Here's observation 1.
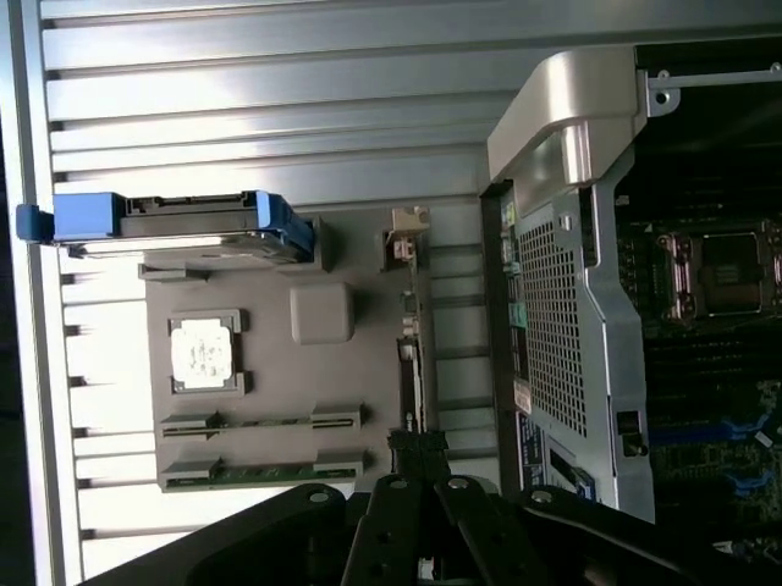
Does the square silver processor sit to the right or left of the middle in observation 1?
left

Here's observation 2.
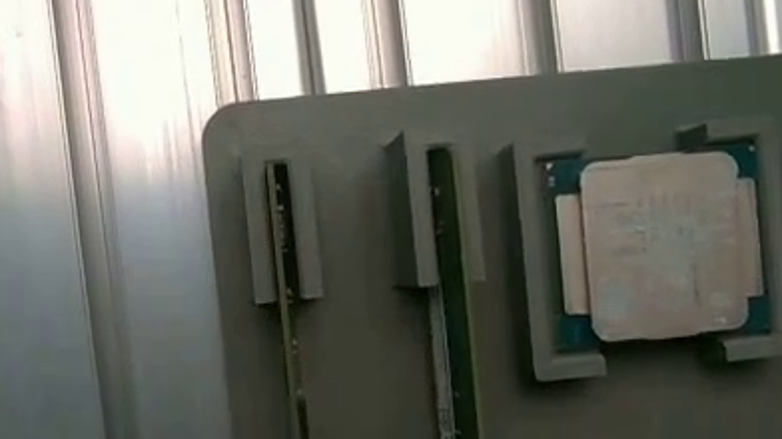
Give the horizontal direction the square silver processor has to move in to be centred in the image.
left

